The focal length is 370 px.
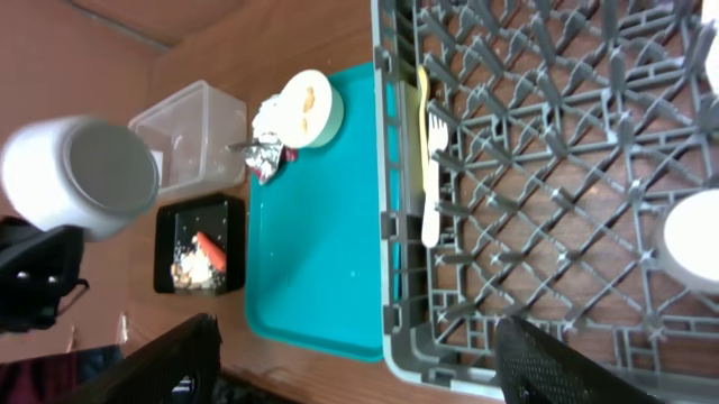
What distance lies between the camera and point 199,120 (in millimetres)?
784

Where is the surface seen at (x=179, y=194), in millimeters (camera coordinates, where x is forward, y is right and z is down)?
(740, -361, -11)

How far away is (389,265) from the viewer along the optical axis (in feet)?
1.217

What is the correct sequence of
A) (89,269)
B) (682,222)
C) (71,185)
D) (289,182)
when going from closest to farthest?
(682,222), (71,185), (289,182), (89,269)

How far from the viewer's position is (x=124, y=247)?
950mm

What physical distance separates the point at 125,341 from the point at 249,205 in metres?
0.579

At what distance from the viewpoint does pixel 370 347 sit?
1.586ft

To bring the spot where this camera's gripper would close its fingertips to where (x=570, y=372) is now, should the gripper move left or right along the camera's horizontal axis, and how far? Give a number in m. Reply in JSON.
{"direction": "right", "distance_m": 0.038}

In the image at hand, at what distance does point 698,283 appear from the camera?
0.240 meters

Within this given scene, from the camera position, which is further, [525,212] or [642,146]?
[525,212]

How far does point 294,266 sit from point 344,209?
0.434 ft

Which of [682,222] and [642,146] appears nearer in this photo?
[682,222]

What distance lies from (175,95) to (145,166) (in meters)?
0.402

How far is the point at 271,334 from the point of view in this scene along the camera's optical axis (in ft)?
1.933

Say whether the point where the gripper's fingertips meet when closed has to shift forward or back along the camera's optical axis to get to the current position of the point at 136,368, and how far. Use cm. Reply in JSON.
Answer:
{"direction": "back", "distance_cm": 3.1}

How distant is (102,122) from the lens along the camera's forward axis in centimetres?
33.2

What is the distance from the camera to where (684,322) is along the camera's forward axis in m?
0.299

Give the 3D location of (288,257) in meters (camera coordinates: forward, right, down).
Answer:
(0.597, -0.111, 0.094)

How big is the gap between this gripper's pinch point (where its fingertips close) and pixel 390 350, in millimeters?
288

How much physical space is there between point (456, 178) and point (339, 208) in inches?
7.35

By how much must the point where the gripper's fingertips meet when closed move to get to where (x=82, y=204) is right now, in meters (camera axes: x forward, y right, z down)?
(0.208, -0.230, -0.031)

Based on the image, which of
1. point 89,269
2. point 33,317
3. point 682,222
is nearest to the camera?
point 682,222

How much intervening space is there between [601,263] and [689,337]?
0.266ft

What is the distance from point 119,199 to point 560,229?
423 mm

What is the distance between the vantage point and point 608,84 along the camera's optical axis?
0.344m

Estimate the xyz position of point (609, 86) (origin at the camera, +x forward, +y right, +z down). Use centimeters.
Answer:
(33.4, 23.4, -10.5)

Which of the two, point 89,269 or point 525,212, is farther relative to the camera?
point 89,269
